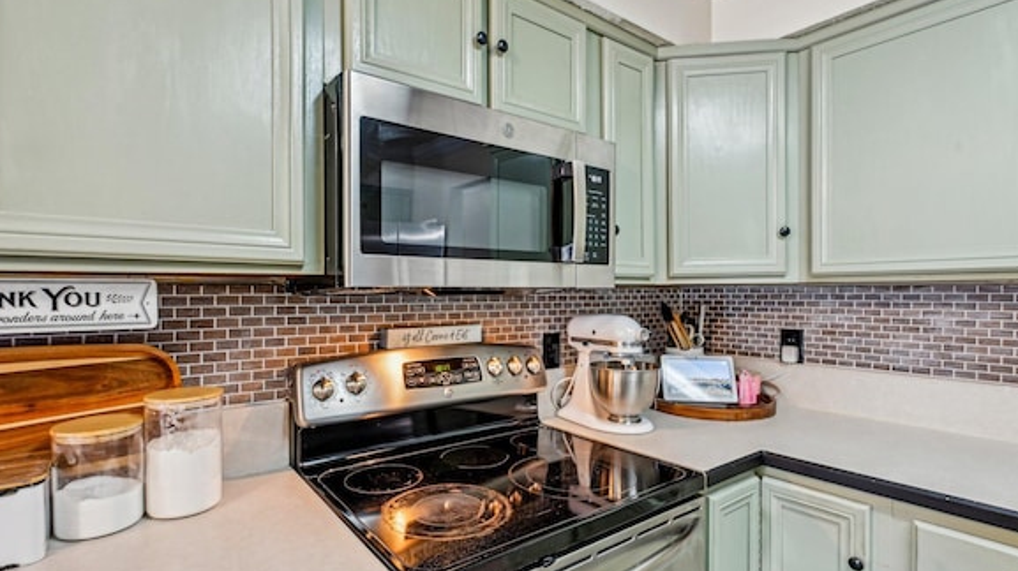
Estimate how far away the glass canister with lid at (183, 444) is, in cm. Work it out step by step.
Edge pixels: (182, 387), (182, 518)
Actual size ~ 25.1 cm
Size in the image = 518 - 387 = 131 px
Focal length ~ 510 px
Depth = focal length * actual size / size in the image = 510 * 25.1 / 131 = 97.7 cm
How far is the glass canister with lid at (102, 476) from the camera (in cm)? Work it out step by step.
Edge pixels: (98, 414), (98, 538)
Actual size ~ 21.6 cm
Size in the image = 538 - 414 = 124 px
Depth = focal length * actual size / size in the image = 510 * 21.6 / 124 = 88.8 cm
